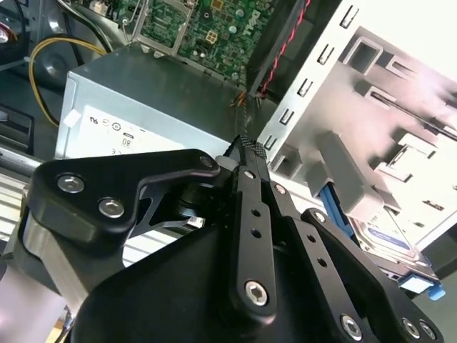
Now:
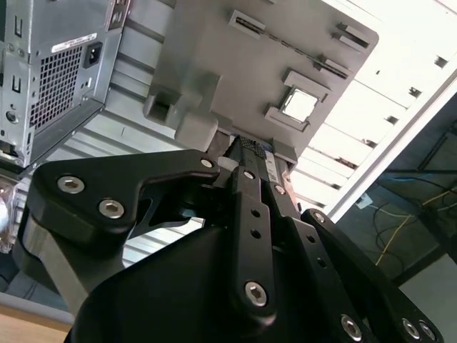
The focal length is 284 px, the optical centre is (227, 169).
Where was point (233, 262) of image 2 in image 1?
on the gripper
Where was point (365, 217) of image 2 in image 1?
hidden
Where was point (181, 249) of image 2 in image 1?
on the gripper
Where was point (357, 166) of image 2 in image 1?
[443, 208]
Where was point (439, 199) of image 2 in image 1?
out of view
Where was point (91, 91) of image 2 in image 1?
hidden
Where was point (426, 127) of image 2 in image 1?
hidden
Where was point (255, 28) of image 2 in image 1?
[387, 100]
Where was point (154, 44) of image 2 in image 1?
hidden
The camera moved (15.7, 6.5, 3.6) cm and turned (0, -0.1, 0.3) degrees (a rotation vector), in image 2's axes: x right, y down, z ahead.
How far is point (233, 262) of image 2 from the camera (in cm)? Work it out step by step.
Match in image 1: it moves with the camera, so can't triangulate
Depth by eye ≈ 7.2 cm
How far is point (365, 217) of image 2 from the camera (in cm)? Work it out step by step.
Match in image 1: hidden, so can't triangulate
Depth by eye ≈ 153.2 cm
